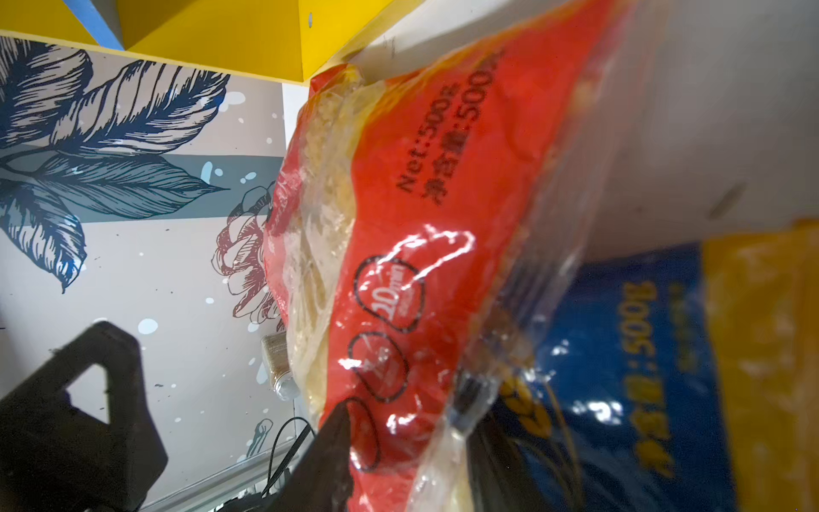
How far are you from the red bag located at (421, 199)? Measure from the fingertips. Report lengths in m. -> 0.069 m
